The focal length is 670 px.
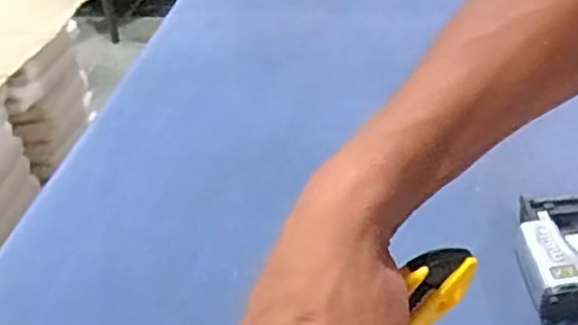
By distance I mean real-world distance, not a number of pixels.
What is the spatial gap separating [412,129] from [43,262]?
0.548 meters

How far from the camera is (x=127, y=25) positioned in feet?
7.948

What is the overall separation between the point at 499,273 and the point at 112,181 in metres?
0.447

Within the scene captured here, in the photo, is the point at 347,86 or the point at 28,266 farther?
the point at 347,86

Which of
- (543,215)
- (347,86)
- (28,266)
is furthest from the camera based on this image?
(347,86)

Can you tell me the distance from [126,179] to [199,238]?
13.0cm

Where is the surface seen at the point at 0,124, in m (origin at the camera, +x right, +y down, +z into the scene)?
(-0.521, -0.073, 1.290)

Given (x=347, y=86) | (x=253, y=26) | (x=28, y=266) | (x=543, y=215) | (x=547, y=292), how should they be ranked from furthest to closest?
1. (x=253, y=26)
2. (x=347, y=86)
3. (x=28, y=266)
4. (x=543, y=215)
5. (x=547, y=292)

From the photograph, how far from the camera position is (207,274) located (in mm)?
699

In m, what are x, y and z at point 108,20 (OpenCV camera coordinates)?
(-0.630, -0.507, 2.421)

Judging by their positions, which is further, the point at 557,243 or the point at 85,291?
the point at 85,291

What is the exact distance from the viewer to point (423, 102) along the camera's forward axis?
0.292 m

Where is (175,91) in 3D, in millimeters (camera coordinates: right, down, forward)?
(-149, -97, 915)

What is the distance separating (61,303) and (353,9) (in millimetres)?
581

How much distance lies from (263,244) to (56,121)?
91.6 cm

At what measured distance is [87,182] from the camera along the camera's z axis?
0.814m

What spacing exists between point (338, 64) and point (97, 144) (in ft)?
1.094

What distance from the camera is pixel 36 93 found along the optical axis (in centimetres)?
140.0

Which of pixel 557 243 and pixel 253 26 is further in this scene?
pixel 253 26

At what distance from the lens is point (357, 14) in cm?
99.8

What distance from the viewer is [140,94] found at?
2.996 feet

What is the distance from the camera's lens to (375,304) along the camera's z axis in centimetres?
28.5

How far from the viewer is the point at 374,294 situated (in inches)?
11.22
